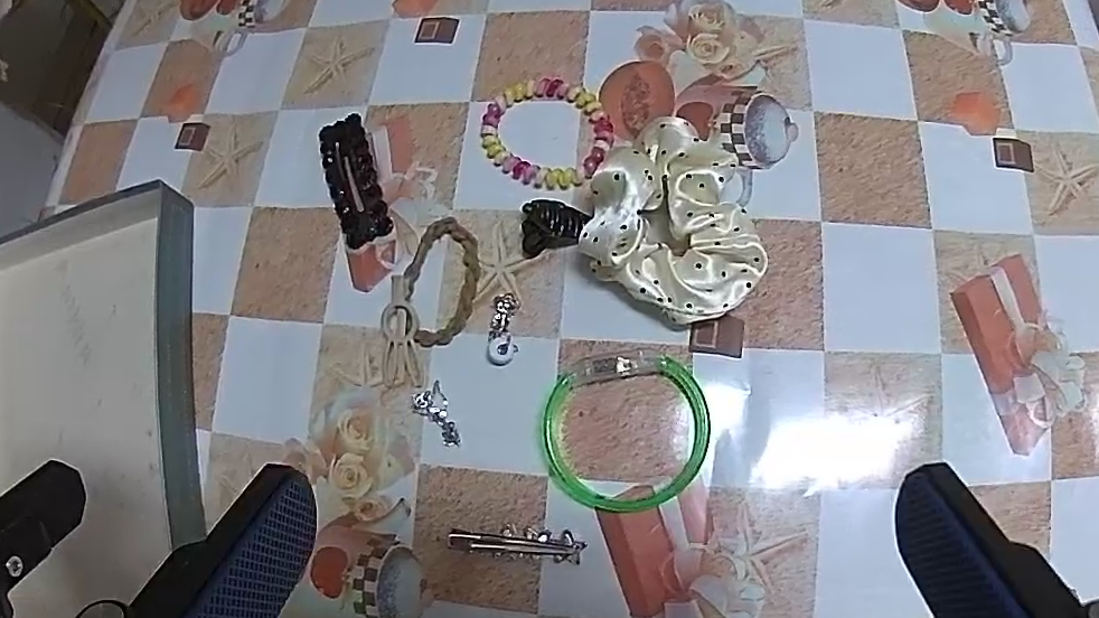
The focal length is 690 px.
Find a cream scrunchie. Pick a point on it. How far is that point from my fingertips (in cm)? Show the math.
Where the fingertips would meet: pixel (609, 464), depth ≈ 12.9 cm
Cream scrunchie: pixel (661, 232), depth ≈ 33.1 cm
Forward = object depth - fingertip depth = 33.1 - 12.9 = 20.2 cm
Right of the fingertips ≈ 2.7 cm
Down from the fingertips ≈ -5.7 cm
Straight-line distance = √(forward² + right² + down²) = √(20.2² + 2.7² + (-5.7)²) = 21.2 cm
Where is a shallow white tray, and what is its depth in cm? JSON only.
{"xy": [76, 312], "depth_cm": 35.1}
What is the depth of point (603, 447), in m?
0.315
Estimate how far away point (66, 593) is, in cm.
29.5
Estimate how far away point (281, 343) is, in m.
0.343
